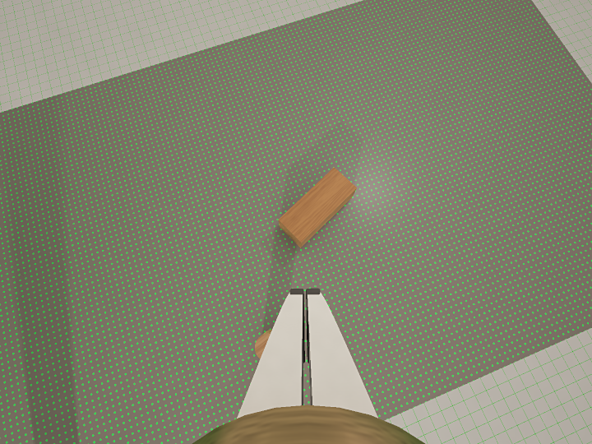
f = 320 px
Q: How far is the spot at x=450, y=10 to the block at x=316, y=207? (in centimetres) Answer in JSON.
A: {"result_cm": 50.7}
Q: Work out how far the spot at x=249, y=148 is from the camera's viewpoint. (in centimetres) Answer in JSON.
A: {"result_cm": 56.2}
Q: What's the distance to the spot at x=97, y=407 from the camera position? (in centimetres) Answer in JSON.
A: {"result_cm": 45.8}
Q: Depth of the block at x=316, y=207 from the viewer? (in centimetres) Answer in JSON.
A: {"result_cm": 48.7}
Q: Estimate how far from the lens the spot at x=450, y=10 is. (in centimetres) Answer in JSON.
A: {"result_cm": 64.1}
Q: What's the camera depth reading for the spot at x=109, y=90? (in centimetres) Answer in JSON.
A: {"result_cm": 59.1}
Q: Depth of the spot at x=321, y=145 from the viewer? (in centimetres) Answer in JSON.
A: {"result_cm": 56.4}
